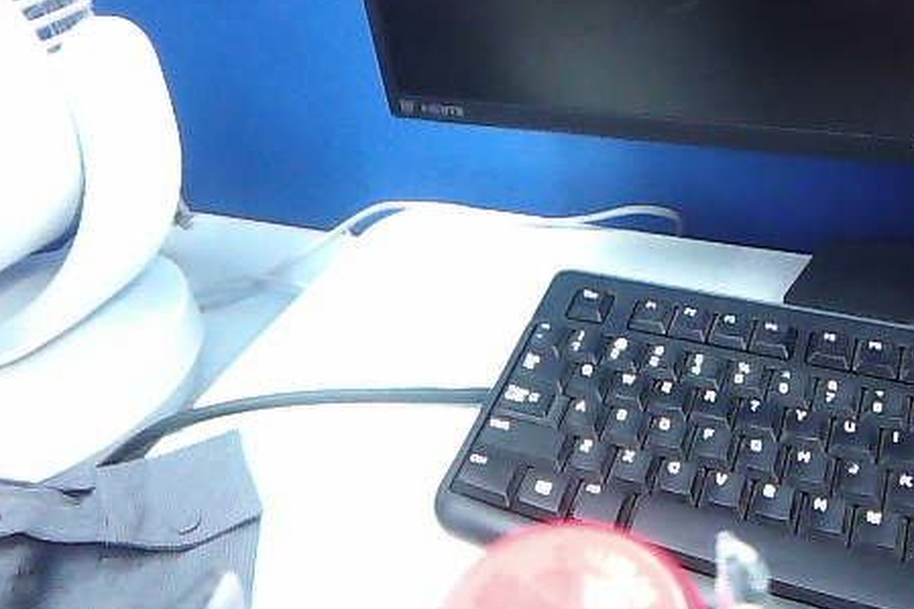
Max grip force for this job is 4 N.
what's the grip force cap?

4 N

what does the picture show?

A bright white desk against a blue backdrop, with computer gear and a few other items on it.

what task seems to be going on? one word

Unclear

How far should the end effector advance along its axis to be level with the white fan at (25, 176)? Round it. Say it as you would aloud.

thirty-one centimetres

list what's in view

A black keyboard, part of a black monitor, a white rounded device, grey fabric, some cables and a red rounded object.

